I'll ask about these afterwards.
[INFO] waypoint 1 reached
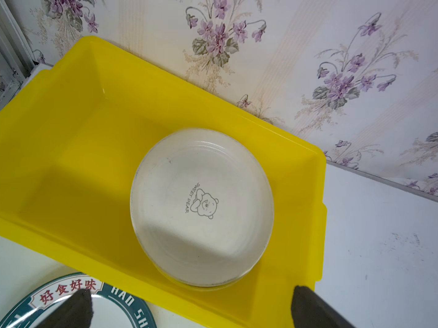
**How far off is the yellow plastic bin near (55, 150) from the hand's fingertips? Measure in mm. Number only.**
292

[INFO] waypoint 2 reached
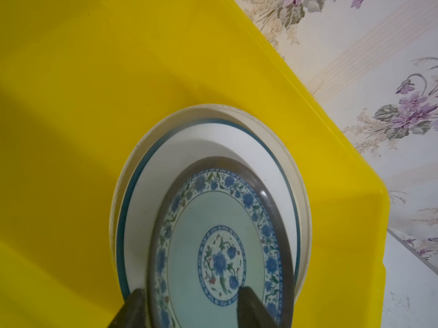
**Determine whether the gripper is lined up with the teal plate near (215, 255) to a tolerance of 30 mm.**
No

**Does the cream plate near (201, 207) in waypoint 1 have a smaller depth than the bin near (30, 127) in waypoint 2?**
No

